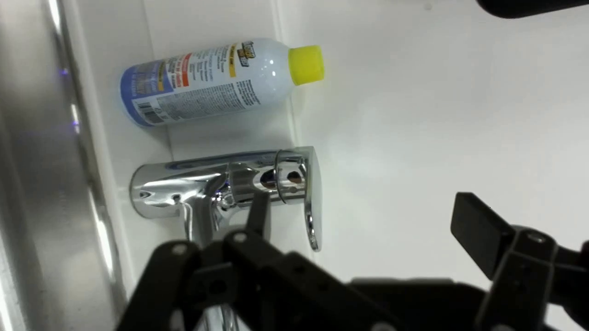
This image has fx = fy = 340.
Is the surface at (153, 20) less than 30 centimetres out from the lens? no
The surface at (5, 102) — depth in centimetres? 31.6
What's the depth of the surface at (500, 62) in this frame in centimetres? 32.7
What depth would a depth sensor at the camera report for the surface at (459, 185) in centimetres? 35.4
Camera distance of the surface at (215, 76) in centimetres? 31.0
What's the camera depth reading for the surface at (458, 239) in centimetres? 15.5
